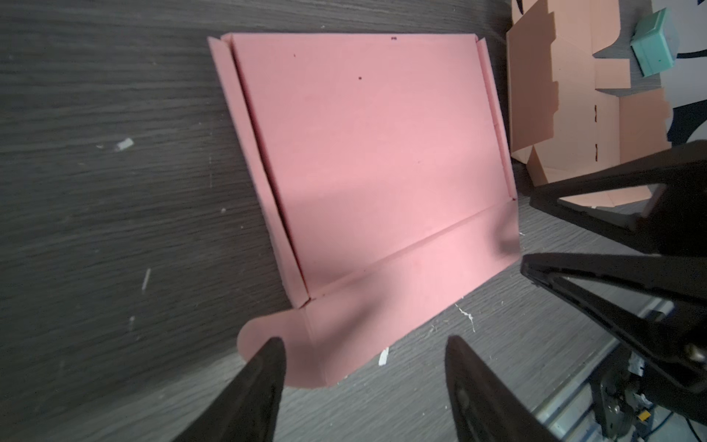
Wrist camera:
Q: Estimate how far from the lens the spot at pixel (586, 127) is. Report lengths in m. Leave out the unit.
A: 0.292
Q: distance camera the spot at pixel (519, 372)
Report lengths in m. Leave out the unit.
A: 0.227
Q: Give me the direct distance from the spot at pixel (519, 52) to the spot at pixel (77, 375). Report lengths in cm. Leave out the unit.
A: 31.7
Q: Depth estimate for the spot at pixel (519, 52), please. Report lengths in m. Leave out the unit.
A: 0.196
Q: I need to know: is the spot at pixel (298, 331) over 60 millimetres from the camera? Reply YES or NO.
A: YES
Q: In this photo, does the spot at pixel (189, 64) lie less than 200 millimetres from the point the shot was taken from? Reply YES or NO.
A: YES
